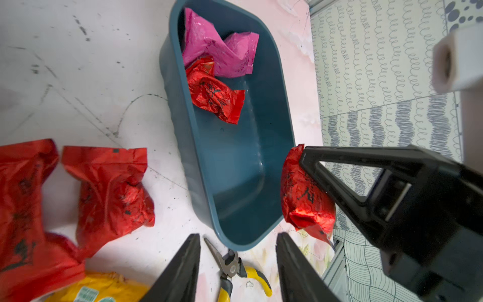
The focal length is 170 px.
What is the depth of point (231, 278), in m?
0.226
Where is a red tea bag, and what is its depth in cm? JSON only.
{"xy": [116, 206], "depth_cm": 13.0}
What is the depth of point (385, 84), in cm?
45.0
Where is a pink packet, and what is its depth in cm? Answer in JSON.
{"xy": [232, 52], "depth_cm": 18.7}
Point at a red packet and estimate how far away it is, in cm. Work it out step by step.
Pixel: (307, 205)
Endpoints: (282, 212), (322, 191)
Size in pixels = √((322 - 282)² + (212 - 191)²) = 45 px
Physical size ≈ 4.0 cm
Depth = focal length · physical size / size in pixels = 170 · 4.0 / 45 = 15.1 cm
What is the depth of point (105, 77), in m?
0.157
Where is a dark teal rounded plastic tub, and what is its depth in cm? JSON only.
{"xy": [232, 156], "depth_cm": 25.4}
